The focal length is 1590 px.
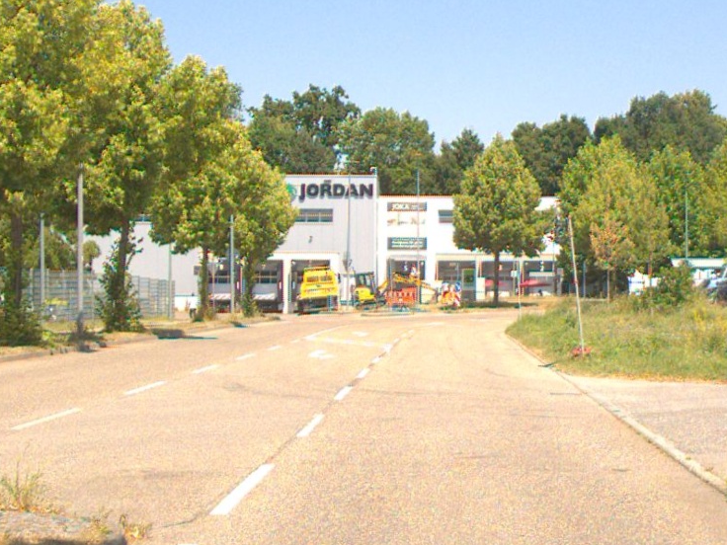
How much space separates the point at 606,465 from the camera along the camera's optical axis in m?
14.4

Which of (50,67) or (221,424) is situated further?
(50,67)

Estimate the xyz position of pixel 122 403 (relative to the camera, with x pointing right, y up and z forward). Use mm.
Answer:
(-3163, -1646, 21247)

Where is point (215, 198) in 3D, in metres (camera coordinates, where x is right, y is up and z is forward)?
(-5.53, 2.64, 60.28)

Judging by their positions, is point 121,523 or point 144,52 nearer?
point 121,523

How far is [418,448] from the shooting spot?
51.0 ft

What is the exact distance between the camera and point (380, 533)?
9952mm

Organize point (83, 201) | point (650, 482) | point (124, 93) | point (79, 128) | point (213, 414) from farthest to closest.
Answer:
point (83, 201) > point (124, 93) > point (79, 128) > point (213, 414) > point (650, 482)

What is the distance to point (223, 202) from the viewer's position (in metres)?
60.0

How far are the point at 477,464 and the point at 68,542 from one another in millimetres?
6141

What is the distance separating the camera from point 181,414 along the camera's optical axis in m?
19.6

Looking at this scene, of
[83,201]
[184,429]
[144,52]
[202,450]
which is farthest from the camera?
[144,52]

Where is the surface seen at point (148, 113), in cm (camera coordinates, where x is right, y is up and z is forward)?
(-578, 410, 4338)

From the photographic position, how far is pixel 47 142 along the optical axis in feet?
107

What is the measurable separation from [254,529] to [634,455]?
244 inches

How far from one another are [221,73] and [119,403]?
2537cm

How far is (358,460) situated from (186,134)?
32.1 m

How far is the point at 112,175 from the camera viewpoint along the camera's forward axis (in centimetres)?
4343

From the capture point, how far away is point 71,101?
114 feet

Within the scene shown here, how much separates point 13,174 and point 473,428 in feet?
56.4

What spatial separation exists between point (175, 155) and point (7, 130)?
13404mm

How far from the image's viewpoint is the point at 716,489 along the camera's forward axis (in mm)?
12597
